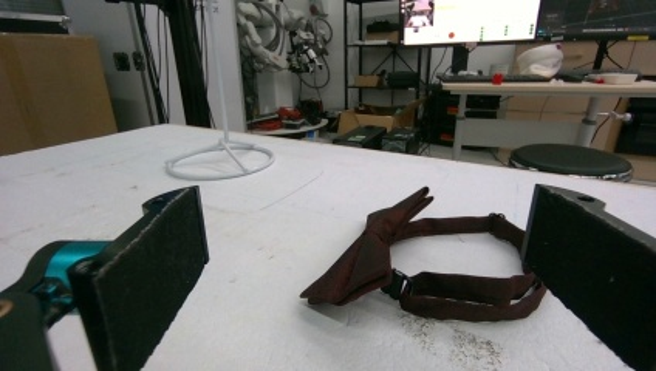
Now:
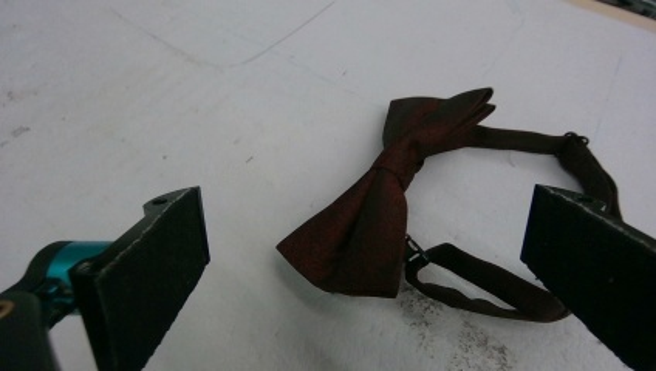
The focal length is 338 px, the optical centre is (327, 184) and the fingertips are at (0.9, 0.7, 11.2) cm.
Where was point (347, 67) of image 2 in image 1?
[333, 205]
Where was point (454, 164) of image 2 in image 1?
[421, 245]
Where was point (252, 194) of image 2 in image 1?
[276, 274]
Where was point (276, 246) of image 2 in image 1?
[299, 295]
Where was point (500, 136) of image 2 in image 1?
[447, 223]
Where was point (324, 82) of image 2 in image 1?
[319, 214]
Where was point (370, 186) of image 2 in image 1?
[361, 242]
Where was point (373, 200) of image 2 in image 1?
[365, 247]
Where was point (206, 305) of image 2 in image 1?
[248, 341]
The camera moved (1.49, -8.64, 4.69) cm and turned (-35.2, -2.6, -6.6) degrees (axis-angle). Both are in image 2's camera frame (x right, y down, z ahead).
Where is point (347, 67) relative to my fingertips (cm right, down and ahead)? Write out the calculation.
Same point in image 1: (333, 205)
Lens distortion: small
With the camera's turn undone = (333, 205) rotated by (35.2, 2.6, 6.6) degrees = (362, -22)
Parallax in y = -22 - 67 = -89 px
Pixels from centre = -22 - 184 = -206 px
Depth = (focal length * move down - pixels from centre * move ahead) / parallax = (338 * (-8.64) - (-206) * 4.69) / (-89) = (-2920.32 - (-966.14)) / (-89) = -1954.18 / (-89) = 22.0 cm
Right of the camera = (x - centre x) * depth / focal length = (347 - 327) * 22.0 / 338 = 1.3 cm
Down from the camera = (y - centre y) * depth / focal length = (67 - 184) * 22.0 / 338 = -7.6 cm
Offset = (right, down, depth) - fingertips = (1.3, -7.6, 22.0) - (0.9, 0.7, 11.2) = (0.4, -8.3, 10.8) cm
Between the fingers? no
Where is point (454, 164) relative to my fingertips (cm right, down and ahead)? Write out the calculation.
Same point in image 1: (421, 245)
Lens distortion: small
With the camera's turn undone = (421, 245) rotated by (35.2, 2.6, 6.6) degrees = (451, 40)
Parallax in y = 40 - 164 = -124 px
Pixels from centre = 40 - 184 = -144 px
Depth = (focal length * move down - pixels from centre * move ahead) / parallax = (338 * (-8.64) - (-144) * 4.69) / (-124) = (-2920.32 - (-675.36)) / (-124) = -2244.96 / (-124) = 18.1 cm
Right of the camera = (x - centre x) * depth / focal length = (454 - 327) * 18.1 / 338 = 6.8 cm
Down from the camera = (y - centre y) * depth / focal length = (164 - 184) * 18.1 / 338 = -1.1 cm
Offset = (right, down, depth) - fingertips = (6.8, -1.1, 18.1) - (0.9, 0.7, 11.2) = (5.9, -1.8, 6.9) cm
Between the fingers? no
